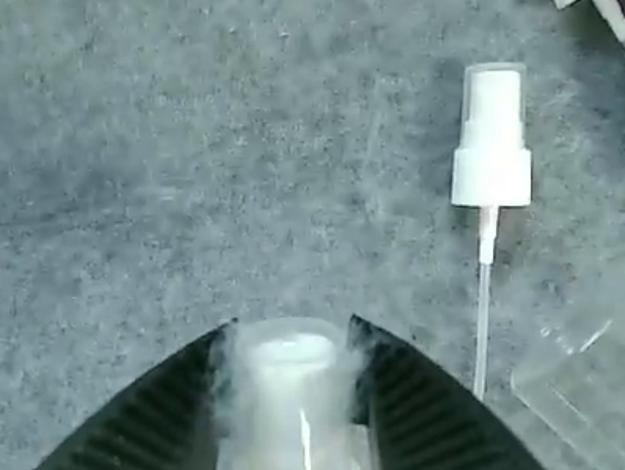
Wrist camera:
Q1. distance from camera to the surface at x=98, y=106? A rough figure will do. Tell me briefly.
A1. From where the picture was taken, the surface at x=98, y=106 is about 0.24 m away.

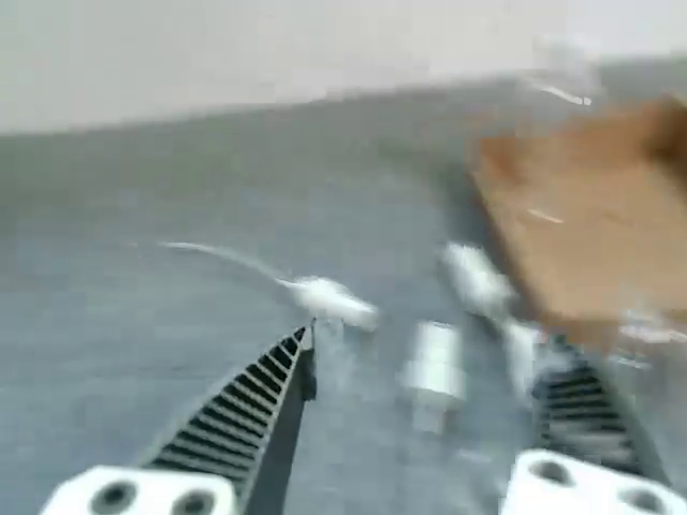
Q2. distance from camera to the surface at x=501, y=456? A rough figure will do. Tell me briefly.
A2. From where the picture was taken, the surface at x=501, y=456 is about 0.23 m away.

